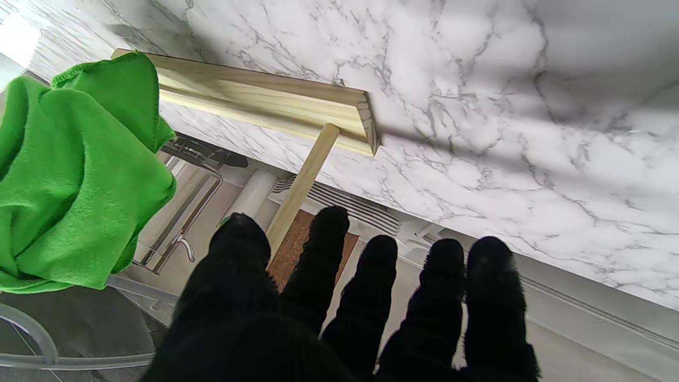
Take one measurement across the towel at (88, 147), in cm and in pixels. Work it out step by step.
Real span ≈ 18.9 cm
Opposite edges: (88, 62), (88, 287)
Span in the image = 287 - 62 = 225 px
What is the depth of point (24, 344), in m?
0.551
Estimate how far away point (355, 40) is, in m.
0.173
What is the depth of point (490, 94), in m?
0.167
